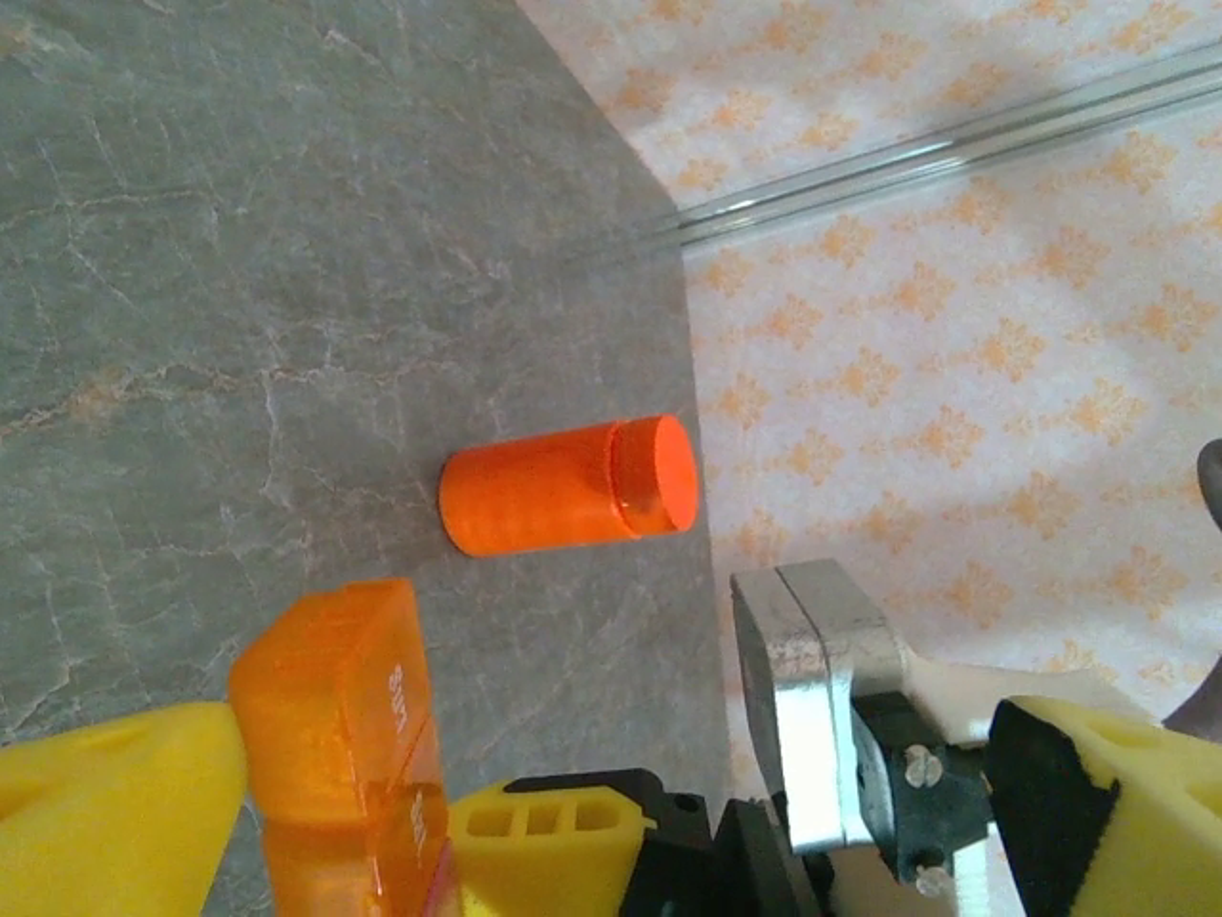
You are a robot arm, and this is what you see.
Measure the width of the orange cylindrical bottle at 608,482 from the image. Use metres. 0.049 m
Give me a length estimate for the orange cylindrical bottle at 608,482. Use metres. 0.116 m
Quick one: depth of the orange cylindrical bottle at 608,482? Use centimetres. 31.0 cm
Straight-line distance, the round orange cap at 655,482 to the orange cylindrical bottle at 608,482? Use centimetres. 2.1 cm
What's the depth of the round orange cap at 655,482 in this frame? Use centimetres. 30.1 cm
